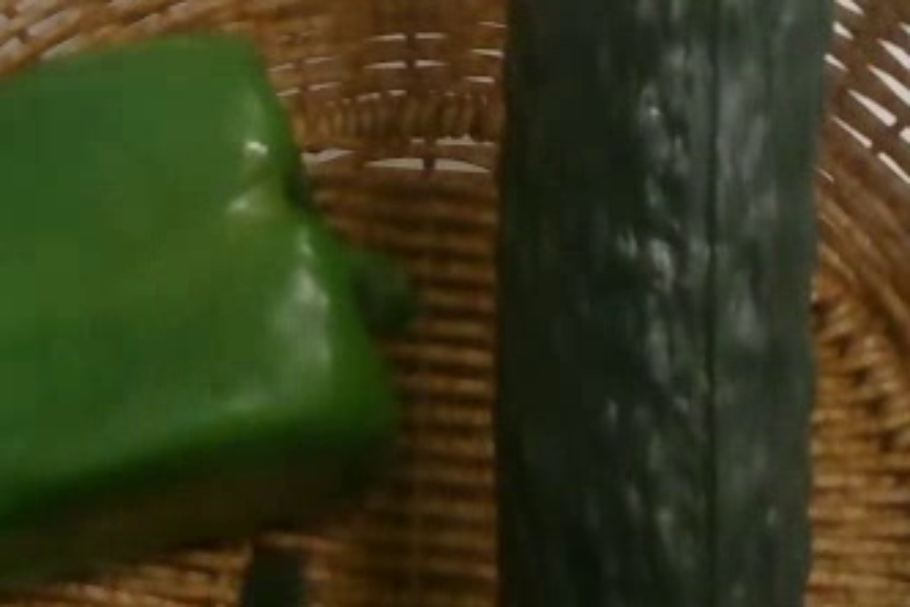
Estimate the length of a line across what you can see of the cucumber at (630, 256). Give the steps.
True size ≈ 3.6 cm
Endpoints: (502, 250), (816, 266)
Size in pixels = √((816 − 502)² + (266 − 250)²) = 314 px
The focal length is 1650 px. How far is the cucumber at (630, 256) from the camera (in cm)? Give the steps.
Distance = focal length × true size / size in pixels = 1650 × 3.6 / 314 = 18.9 cm
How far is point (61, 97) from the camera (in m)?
0.231
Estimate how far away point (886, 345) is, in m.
0.265
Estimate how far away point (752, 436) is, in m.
0.186
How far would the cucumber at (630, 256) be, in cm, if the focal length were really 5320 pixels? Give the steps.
Distance = focal length × true size / size in pixels = 5320 × 3.6 / 314 = 61.0 cm
